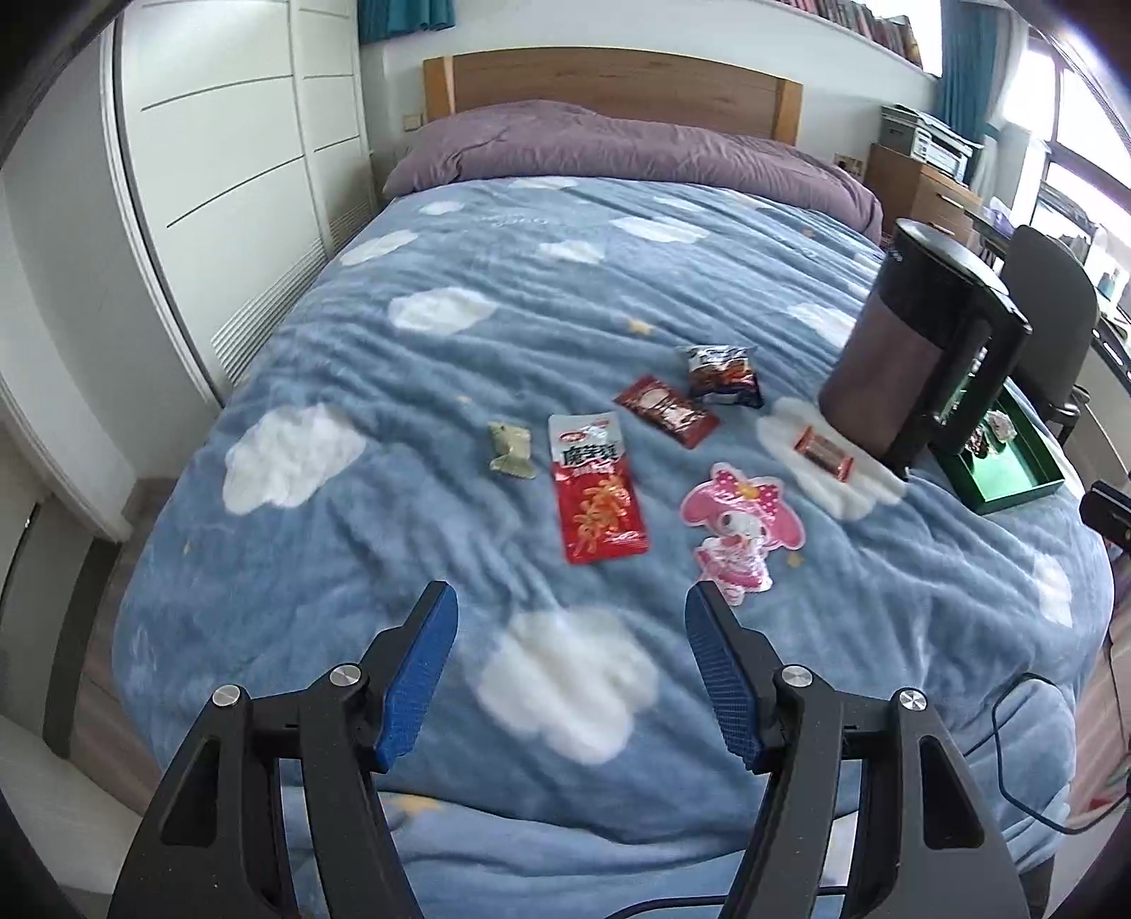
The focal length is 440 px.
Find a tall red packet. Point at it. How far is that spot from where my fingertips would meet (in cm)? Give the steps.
Where the fingertips would meet: at (566, 589), depth ≈ 13.1 cm
Tall red packet: at (598, 488), depth ≈ 34.7 cm
Ahead = object depth − fingertip depth = 34.7 − 13.1 = 21.6 cm
Right of the fingertips ≈ 2.5 cm
Down from the fingertips ≈ -2.5 cm
Straight-line distance = √(ahead² + right² + down²) = √(21.6² + 2.5² + (-2.5)²) = 21.9 cm
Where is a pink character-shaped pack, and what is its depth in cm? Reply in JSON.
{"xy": [734, 527], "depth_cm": 31.9}
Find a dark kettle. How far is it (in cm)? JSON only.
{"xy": [910, 346], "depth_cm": 28.3}
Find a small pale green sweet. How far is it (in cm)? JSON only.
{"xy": [511, 452], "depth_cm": 34.8}
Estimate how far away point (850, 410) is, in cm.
37.9
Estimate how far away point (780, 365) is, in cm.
45.0
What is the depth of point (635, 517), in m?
0.334
